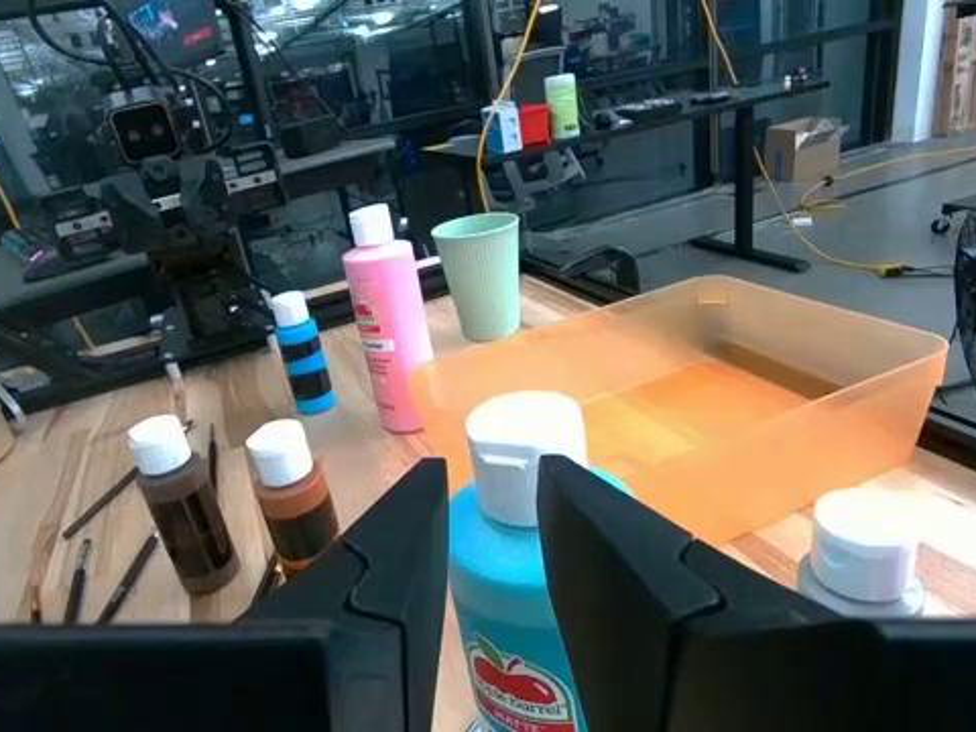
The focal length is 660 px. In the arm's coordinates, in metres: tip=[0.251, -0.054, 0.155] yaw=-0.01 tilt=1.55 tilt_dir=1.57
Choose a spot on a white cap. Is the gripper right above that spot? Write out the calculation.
White cap: pixel (523, 425)
Where the gripper would land: below the image
Gap right in the image ≈ 0.007 m
Gap up in the image ≈ 0.038 m
Image right, in the arm's axes = (cos(yaw), sin(yaw)) = (cos(-0.01), sin(-0.01)) = (1.000, -0.010)
Image up, in the arm's axes = (-sin(yaw), cos(yaw)) = (0.010, 1.000)
Move = gap right × image right + gap up × image up = 0.007 × (1.000, -0.010) + 0.038 × (0.010, 1.000) = (0.007, 0.038) m
Target = tip + move = (0.251, -0.054) + (0.007, 0.038) = (0.258, -0.016) m
Distance to move = √(0.007² + 0.038²) = 0.039 m
Lined up (within 0.02 m)? 0.039 ≥ 0.02, so no
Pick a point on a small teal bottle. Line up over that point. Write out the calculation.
Small teal bottle: pixel (297, 328)
Where the gripper would land: below the image
Gap right in the image ≈ -0.143 m
Gap up in the image ≈ 0.402 m
Image right, in the arm's axes = (cos(yaw), sin(yaw)) = (cos(-0.01), sin(-0.01)) = (1.000, -0.010)
Image up, in the arm's axes = (-sin(yaw), cos(yaw)) = (0.010, 1.000)
Move = gap right × image right + gap up × image up = -0.143 × (1.000, -0.010) + 0.402 × (0.010, 1.000) = (-0.139, 0.403) m
Target = tip + move = (0.251, -0.054) + (-0.139, 0.403) = (0.112, 0.349) m
Distance to move = √((-0.139)² + 0.403²) = 0.426 m
Already lined up (within 0.02 m)? 0.426 ≥ 0.02, so no
